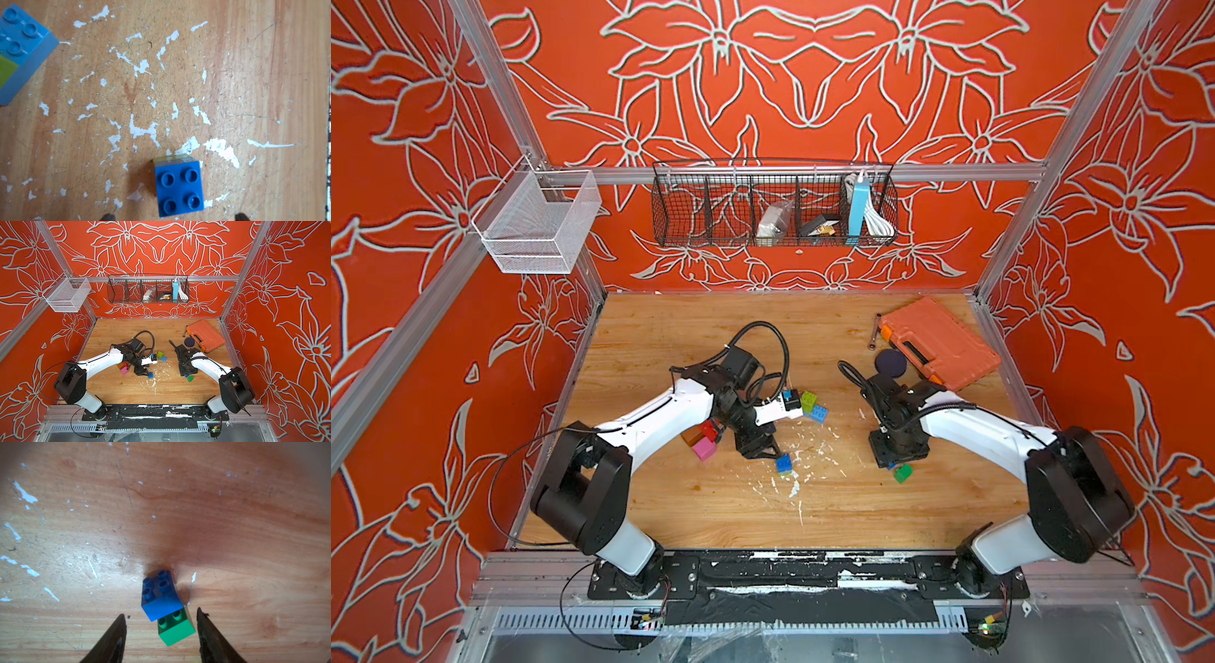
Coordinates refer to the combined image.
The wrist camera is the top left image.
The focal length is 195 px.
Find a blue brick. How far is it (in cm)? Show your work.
Location: (178, 187)
Edge pixels: (156, 187), (201, 182)
Span in pixels = √((201 - 156)² + (187 - 182)²) = 45 px
True span ≈ 3.1 cm
Distance from the camera = focal length · true span / span in pixels = 195 · 3.1 / 45 = 13.4 cm
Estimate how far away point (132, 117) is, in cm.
16.8
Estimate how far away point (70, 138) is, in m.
0.159
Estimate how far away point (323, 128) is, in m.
0.200
